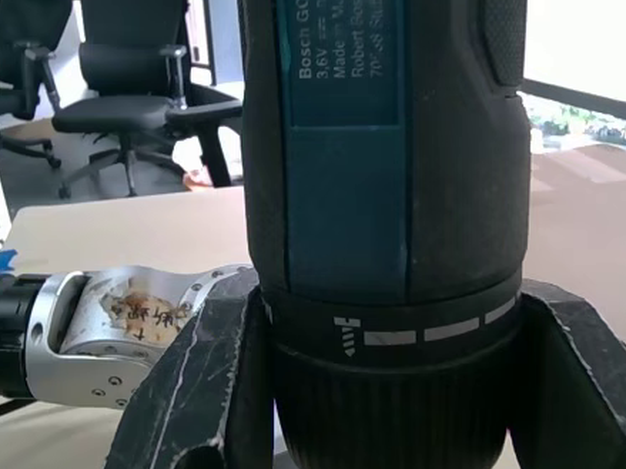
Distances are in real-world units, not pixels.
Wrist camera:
Q: What is the direct line distance between pixel column 355, row 291 and pixel column 526, row 163?
A: Around 0.028 m.
Q: What is the direct line distance between pixel column 542, row 389 and pixel column 467, row 349?
A: Around 0.013 m.
Q: What is the direct line distance between pixel column 468, row 184 and pixel column 418, row 379?
A: Around 0.026 m.
Q: In this image, is pixel column 542, row 389 over 0.1 m away from the camera?
A: Nope.
Q: In this picture, how far from the camera is pixel column 468, row 184?
A: Around 0.064 m.
Q: distance camera pixel column 418, row 379
A: Around 0.070 m.
Q: how far away is pixel column 451, row 47 from the camera in this shot
A: Around 0.061 m.
